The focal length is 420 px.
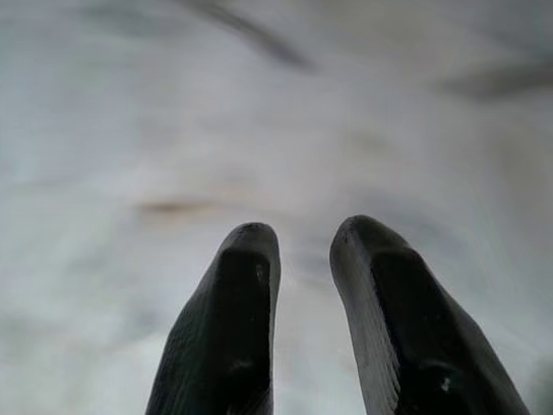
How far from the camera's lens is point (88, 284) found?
97.6 centimetres

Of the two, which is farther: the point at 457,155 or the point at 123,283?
the point at 123,283

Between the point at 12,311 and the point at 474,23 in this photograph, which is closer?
the point at 474,23

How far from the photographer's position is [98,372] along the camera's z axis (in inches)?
34.93

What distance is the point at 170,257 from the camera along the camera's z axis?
893 millimetres

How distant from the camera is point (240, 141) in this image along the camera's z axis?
0.914 metres

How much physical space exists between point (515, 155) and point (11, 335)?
1235 mm

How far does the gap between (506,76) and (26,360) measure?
4.059 ft

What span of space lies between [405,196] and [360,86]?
0.809 feet

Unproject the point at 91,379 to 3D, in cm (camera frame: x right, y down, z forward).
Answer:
(-39.7, 37.2, 88.9)

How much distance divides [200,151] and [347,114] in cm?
33.9

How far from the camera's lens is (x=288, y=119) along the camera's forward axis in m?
0.884

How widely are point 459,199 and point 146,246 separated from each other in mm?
663

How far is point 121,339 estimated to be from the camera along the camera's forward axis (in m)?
0.885

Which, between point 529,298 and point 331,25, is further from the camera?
point 331,25

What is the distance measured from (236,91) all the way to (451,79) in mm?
463

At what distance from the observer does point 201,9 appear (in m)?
1.100

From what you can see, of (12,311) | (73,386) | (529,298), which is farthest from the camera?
(12,311)

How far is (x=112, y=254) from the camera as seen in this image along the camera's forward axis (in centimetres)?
97.0

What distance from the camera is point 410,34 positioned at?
2.795 ft

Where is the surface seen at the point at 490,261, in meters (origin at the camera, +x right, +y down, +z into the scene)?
(0.405, 0.103, 0.781)

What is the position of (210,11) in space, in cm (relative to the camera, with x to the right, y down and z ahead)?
(-17.1, -51.2, 108.3)

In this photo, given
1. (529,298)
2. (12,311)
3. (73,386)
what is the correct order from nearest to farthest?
1. (529,298)
2. (73,386)
3. (12,311)
